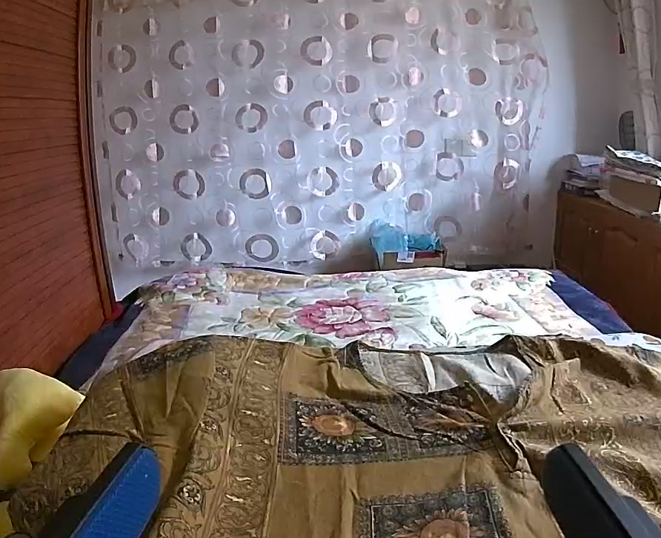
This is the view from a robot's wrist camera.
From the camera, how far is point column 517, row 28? 77.8 in
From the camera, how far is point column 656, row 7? 63.7 in
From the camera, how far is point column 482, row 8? 76.5 in
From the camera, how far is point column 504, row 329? 45.3 in
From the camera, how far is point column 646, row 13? 64.1 in
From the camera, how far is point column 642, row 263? 63.0 in
